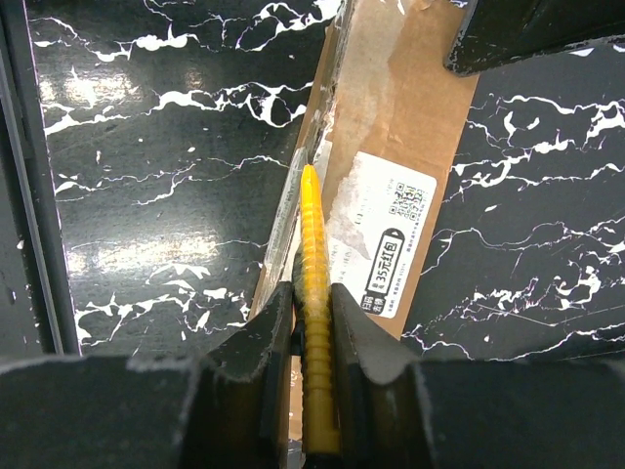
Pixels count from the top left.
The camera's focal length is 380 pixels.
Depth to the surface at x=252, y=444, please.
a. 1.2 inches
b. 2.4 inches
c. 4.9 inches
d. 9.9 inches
b.
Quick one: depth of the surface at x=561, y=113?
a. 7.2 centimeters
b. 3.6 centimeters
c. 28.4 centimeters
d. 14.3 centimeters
c.
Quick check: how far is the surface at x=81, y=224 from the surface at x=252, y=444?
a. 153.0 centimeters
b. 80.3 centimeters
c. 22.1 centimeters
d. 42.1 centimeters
c.
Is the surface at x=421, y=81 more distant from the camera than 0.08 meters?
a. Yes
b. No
a.
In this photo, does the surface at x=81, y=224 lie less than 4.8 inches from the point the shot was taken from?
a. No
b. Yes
a.
